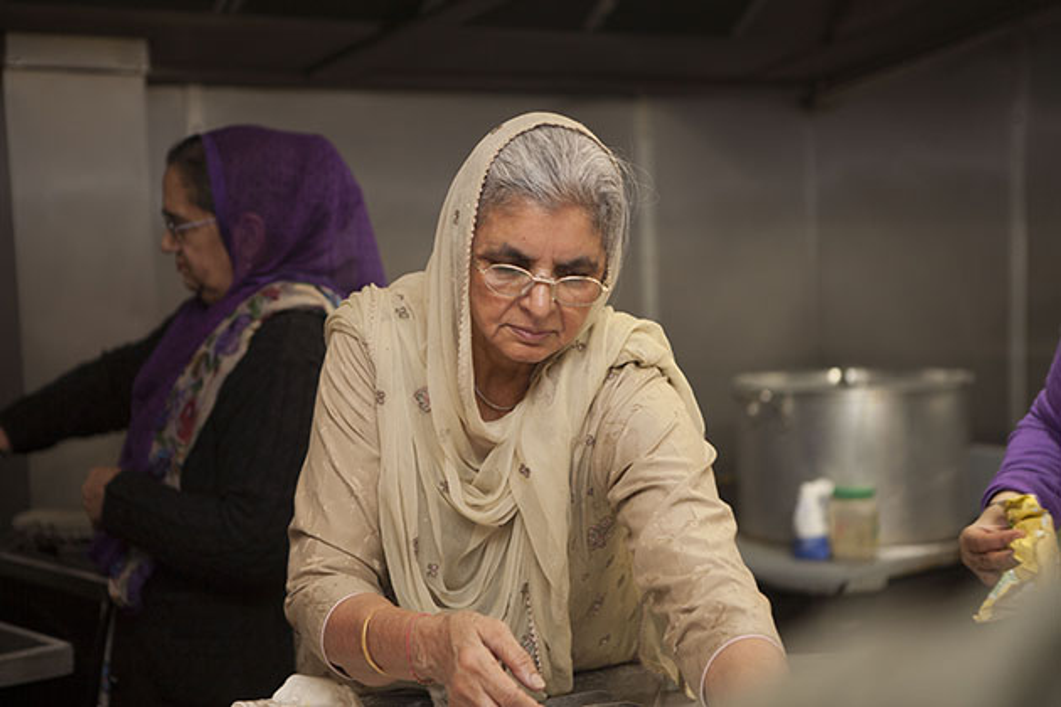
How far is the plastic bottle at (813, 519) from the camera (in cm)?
250.6
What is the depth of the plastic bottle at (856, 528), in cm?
248.6
